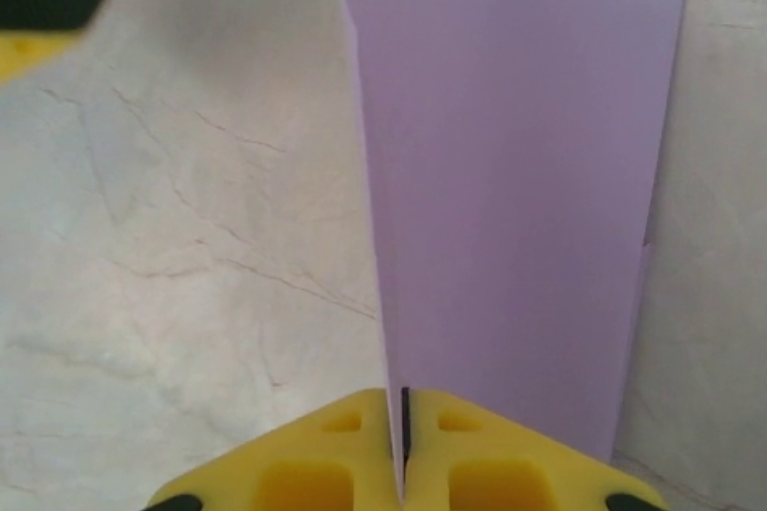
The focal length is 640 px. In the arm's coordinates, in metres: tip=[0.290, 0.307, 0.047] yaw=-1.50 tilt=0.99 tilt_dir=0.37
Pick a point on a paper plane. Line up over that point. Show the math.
Paper plane: at (524, 200)
Where the gripper would land: (482, 445)
Gap right in the picture ≈ 0.014 m
Gap up in the picture ≈ 0.049 m
Picture right, in the arm's axes = (cos(yaw), sin(yaw)) = (cos(-1.50), sin(-1.50)) = (0.071, -0.997)
Picture up, in the arm's axes = (-sin(yaw), cos(yaw)) = (0.997, 0.071)
Move = gap right × picture right + gap up × picture up = 0.014 × (0.071, -0.997) + 0.049 × (0.997, 0.071) = (0.050, -0.010) m
New position = tip + move = (0.290, 0.307) + (0.050, -0.010) = (0.340, 0.297) m
Distance to move = √(0.050² + (-0.010)²) = 0.051 m
Lined up already (within 0.02 m)? 0.051 ≥ 0.02, so no
